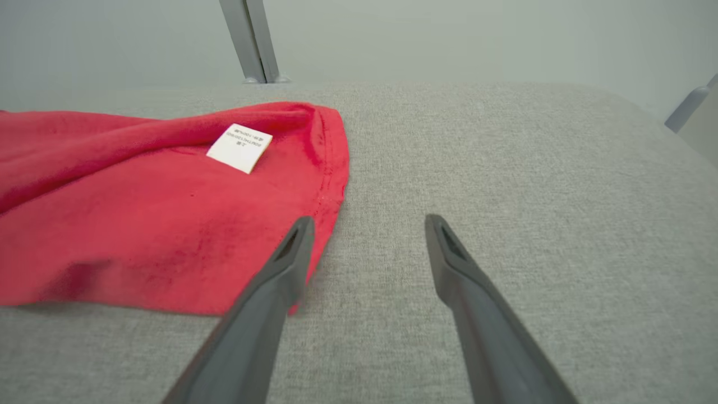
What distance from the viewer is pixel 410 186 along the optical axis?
19.2cm

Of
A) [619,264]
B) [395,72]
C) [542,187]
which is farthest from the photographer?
[395,72]

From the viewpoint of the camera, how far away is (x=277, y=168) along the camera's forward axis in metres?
0.183

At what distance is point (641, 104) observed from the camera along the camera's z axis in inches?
24.82

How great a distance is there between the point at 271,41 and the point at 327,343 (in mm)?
582

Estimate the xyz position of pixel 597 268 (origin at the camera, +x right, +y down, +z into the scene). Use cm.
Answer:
(13.4, 3.8, 15.5)

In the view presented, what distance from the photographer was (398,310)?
0.139 meters

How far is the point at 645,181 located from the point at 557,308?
151mm

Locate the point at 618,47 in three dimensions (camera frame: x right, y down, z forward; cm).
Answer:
(51.8, -30.9, 53.6)

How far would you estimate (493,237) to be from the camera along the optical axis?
0.166m

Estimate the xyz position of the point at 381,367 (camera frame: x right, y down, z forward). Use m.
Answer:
(0.009, 0.074, 0.124)

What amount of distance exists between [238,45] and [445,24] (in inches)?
15.92

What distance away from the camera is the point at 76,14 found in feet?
1.605

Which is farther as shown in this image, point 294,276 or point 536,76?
point 536,76

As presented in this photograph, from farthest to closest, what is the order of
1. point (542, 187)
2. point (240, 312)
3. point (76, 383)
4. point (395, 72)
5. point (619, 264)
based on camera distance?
point (395, 72)
point (542, 187)
point (619, 264)
point (76, 383)
point (240, 312)

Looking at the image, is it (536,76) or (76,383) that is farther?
(536,76)

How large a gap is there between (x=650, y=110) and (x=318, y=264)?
2.973ft

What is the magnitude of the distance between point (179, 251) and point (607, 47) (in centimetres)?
78.4

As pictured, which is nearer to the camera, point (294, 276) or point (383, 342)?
point (294, 276)

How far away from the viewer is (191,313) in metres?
0.135

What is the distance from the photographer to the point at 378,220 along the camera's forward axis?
0.567 feet

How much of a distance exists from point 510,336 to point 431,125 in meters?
0.206

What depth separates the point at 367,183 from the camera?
193mm
